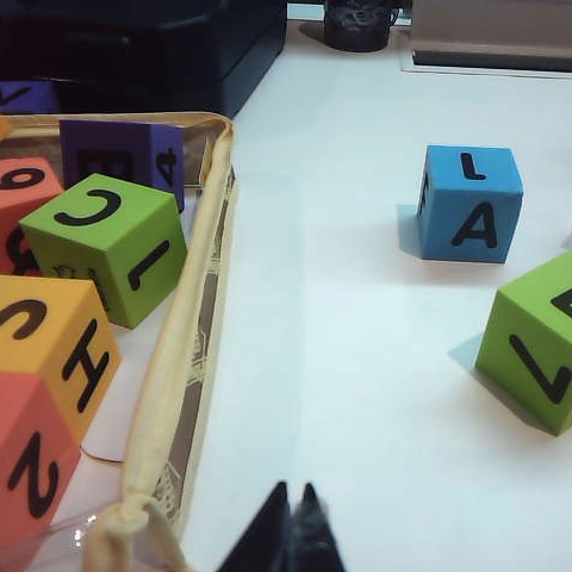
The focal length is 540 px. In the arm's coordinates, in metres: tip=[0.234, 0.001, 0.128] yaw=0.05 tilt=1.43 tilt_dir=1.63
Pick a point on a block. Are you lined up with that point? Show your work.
Block: at (470, 206)
Going straight down, the gripper lands: below the picture
Offset right in the picture ≈ 0.075 m
Offset up in the picture ≈ 0.215 m
Picture right, in the arm's axes = (cos(yaw), sin(yaw)) = (cos(0.05), sin(0.05)) = (0.999, 0.050)
Picture up, in the arm's axes = (-sin(yaw), cos(yaw)) = (-0.050, 0.999)
Move = offset right × picture right + offset up × picture up = 0.075 × (0.999, 0.050) + 0.215 × (-0.050, 0.999) = (0.064, 0.219) m
Goal = tip + move = (0.234, 0.001) + (0.064, 0.219) = (0.298, 0.220) m
Length of the move = √(0.064² + 0.219²) = 0.228 m
Lined up (within 0.02 m)? 0.228 ≥ 0.02, so no
